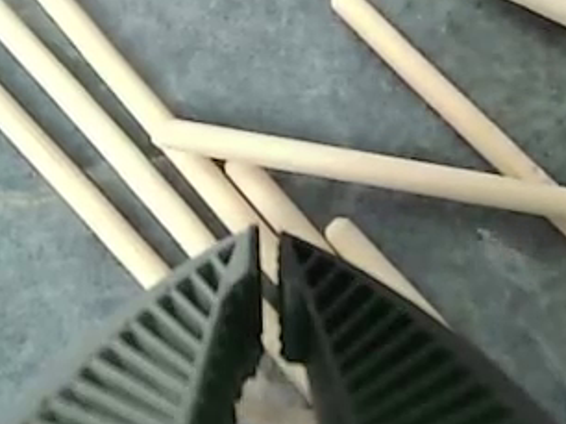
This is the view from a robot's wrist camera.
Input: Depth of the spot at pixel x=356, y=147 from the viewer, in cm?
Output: Approx. 15 cm
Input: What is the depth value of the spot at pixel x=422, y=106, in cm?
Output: Approx. 15 cm
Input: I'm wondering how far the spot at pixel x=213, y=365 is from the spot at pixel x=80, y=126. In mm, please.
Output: Approx. 73 mm
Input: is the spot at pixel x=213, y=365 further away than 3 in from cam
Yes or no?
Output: Yes
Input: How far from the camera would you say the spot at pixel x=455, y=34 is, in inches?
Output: Approx. 6 in
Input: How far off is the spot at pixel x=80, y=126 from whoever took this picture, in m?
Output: Approx. 0.15 m
